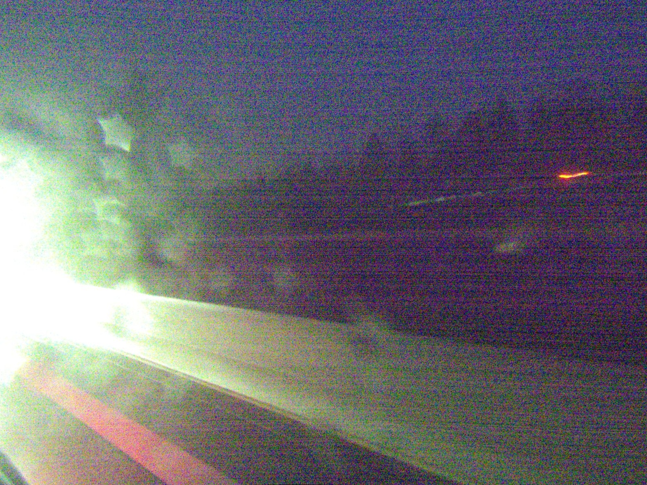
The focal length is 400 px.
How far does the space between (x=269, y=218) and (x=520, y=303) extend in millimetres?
4074

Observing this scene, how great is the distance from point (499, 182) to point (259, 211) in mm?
53127

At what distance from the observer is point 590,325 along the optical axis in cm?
262

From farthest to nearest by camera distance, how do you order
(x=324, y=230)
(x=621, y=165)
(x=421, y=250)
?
(x=621, y=165) → (x=324, y=230) → (x=421, y=250)

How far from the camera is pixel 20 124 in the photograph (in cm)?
120

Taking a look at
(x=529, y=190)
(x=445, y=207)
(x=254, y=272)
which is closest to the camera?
(x=254, y=272)

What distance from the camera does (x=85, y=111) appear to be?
1.49 meters

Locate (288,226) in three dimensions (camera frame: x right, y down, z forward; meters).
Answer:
(-0.52, -0.22, 5.93)

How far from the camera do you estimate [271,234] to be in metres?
6.19

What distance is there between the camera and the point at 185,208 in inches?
2589

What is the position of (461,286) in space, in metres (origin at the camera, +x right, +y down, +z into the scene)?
(1.18, 0.37, 3.53)

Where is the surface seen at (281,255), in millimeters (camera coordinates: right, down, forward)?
(-575, 173, 5443)

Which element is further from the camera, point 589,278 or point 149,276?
point 149,276

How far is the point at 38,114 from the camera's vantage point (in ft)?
3.86

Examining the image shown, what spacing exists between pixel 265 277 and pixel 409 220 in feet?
6.02

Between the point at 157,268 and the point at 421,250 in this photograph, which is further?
the point at 157,268

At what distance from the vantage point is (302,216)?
18.8 ft

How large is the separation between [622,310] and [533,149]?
40528 millimetres

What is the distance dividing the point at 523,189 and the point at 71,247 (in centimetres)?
4022

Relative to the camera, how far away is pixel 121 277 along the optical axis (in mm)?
6928

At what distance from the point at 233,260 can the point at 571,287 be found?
4.30m

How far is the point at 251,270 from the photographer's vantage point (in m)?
5.26

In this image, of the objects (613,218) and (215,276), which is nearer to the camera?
(613,218)
